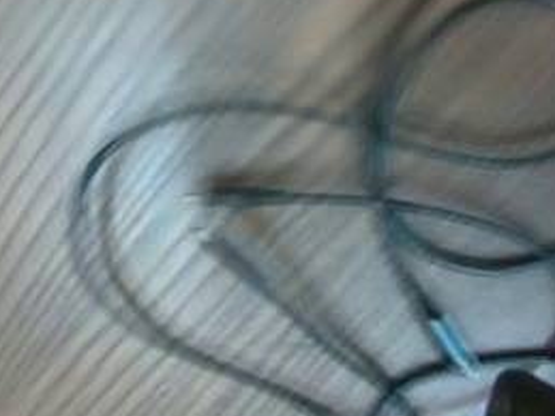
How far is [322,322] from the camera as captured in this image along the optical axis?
0.314 metres

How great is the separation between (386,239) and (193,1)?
12.8 centimetres

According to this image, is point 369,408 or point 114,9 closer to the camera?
point 114,9

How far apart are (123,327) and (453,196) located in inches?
6.01

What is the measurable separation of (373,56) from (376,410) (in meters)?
0.153

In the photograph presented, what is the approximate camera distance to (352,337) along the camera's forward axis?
0.316m

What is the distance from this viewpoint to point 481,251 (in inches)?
12.17

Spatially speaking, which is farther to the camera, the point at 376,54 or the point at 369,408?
the point at 369,408

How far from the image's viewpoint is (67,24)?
280mm

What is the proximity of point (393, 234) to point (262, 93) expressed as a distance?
0.265 feet

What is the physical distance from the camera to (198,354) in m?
0.316

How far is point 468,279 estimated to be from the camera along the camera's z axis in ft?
1.023

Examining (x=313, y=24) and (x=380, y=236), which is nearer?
(x=313, y=24)

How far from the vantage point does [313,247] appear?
1.005 feet

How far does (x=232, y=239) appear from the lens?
0.304 meters

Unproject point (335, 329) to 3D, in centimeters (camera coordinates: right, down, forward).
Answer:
(2.3, 5.2, 31.5)

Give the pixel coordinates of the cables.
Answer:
[393, 129]

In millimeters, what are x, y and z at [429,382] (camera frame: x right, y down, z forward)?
(63, 74, 322)
